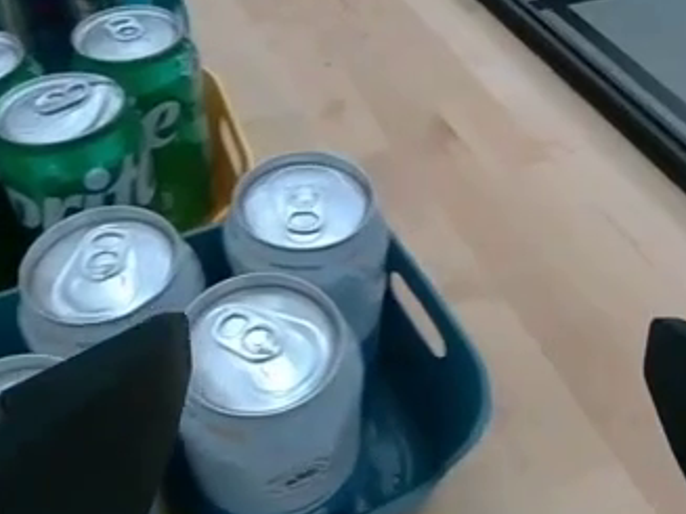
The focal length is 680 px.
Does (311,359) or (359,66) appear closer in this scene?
(311,359)

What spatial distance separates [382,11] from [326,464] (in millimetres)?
464

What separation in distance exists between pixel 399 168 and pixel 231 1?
0.26 meters

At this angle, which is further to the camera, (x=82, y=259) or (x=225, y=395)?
(x=82, y=259)

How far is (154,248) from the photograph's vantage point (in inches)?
9.58

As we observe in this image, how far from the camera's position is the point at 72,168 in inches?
11.13

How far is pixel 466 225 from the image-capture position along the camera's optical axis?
0.42 m

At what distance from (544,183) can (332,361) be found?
11.02 inches

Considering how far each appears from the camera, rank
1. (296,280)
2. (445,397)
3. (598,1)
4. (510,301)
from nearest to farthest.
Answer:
(296,280) < (445,397) < (510,301) < (598,1)

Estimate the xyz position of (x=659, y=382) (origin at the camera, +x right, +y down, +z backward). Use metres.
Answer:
(0.048, 0.019, -0.103)

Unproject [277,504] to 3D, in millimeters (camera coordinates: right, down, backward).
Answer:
(-22, 83, -234)

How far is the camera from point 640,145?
1.540ft

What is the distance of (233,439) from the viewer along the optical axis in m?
0.21

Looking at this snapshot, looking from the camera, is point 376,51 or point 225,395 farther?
point 376,51

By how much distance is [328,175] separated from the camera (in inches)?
10.56

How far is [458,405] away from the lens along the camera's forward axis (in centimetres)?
27.8

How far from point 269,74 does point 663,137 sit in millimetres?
292

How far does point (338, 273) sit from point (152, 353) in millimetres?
159

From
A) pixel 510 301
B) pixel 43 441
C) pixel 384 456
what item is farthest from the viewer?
pixel 510 301

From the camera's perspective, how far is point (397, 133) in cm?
48.0

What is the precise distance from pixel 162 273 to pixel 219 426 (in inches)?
2.34

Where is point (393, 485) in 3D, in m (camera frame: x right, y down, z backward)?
(0.022, 0.101, -0.308)

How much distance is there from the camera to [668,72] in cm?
189.0
